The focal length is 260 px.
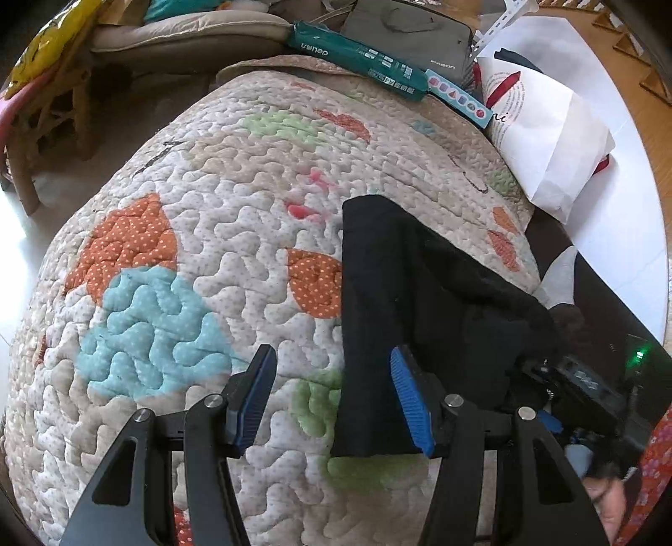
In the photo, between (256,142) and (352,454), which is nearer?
(352,454)

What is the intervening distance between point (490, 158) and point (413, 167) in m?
0.36

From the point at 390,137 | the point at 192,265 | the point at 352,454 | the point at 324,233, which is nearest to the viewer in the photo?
the point at 352,454

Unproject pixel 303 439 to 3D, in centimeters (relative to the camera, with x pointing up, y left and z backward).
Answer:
(-8.8, 1.7, -12.5)

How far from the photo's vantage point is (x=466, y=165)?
511 mm

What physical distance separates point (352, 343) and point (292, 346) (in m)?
0.04

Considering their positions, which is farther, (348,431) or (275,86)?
(275,86)

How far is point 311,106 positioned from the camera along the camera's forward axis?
31.8 centimetres

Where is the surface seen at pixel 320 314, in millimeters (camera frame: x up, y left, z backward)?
(-22, 9, -171)

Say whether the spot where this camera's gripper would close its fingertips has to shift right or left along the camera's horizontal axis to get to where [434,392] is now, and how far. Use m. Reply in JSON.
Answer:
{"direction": "right", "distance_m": 0.033}

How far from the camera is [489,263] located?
33.0 cm

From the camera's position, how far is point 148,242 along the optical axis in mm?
138

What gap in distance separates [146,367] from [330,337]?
116 millimetres

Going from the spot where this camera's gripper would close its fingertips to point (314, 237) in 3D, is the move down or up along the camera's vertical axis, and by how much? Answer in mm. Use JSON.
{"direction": "up", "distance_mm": 71}

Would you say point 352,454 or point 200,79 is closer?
point 352,454

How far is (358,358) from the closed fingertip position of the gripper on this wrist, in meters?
0.03

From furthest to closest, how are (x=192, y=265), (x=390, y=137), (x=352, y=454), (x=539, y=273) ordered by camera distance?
1. (x=539, y=273)
2. (x=390, y=137)
3. (x=192, y=265)
4. (x=352, y=454)

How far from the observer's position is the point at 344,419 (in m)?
0.13

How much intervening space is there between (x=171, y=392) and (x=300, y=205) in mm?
170

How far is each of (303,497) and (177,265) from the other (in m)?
0.16

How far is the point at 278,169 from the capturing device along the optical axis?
0.22 m

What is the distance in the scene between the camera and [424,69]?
1.563 ft

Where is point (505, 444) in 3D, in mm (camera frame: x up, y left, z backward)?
(-50, -53, -55)

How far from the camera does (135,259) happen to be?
131 mm

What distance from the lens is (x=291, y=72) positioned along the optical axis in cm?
38.2

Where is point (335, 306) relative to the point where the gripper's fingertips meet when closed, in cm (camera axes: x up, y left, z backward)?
(1.8, -0.1, -5.0)

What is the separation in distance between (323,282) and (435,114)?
0.54 metres
